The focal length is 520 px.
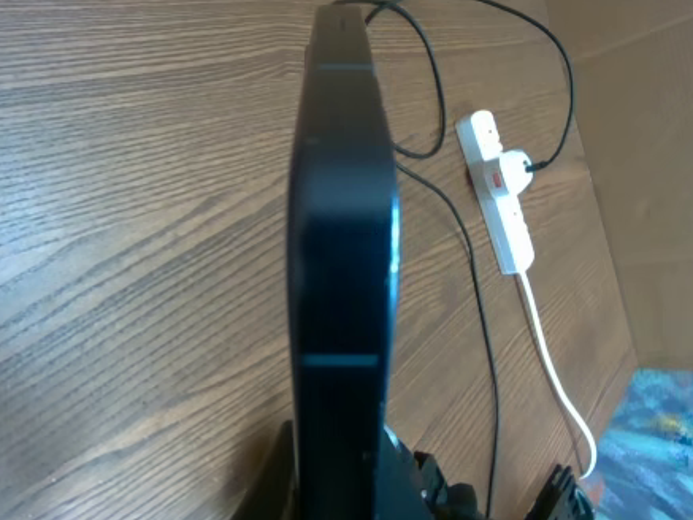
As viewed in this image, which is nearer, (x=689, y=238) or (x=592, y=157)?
(x=689, y=238)

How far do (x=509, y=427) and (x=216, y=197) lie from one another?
461mm

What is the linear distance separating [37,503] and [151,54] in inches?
11.51

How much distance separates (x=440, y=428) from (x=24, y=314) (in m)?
0.40

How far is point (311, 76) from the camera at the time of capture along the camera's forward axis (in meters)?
0.07

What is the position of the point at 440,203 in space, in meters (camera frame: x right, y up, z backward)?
(0.106, 0.064, -0.588)

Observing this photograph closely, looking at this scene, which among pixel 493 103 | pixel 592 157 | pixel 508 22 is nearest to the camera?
pixel 493 103

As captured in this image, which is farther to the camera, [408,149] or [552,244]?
[552,244]

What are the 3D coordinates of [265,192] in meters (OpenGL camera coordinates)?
(-0.065, 0.054, -0.417)

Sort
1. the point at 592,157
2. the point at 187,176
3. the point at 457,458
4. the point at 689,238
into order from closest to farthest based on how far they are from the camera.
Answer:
the point at 187,176 → the point at 457,458 → the point at 689,238 → the point at 592,157

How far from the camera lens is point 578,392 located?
0.78 m

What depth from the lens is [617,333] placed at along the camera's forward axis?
36.33 inches

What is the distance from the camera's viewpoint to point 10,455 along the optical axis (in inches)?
10.76

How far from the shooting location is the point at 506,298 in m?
0.66

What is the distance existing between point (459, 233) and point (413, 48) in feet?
0.72

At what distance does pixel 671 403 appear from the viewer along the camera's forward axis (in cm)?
99.8

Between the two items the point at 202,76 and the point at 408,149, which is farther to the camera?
the point at 408,149

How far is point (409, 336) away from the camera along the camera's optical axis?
0.52 m

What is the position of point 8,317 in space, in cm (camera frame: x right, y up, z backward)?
(-18.6, -3.2, -28.2)

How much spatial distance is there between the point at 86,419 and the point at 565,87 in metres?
0.90

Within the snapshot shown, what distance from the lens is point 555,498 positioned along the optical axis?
2.129 feet

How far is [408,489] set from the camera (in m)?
0.07

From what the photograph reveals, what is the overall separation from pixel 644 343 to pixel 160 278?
93.8cm
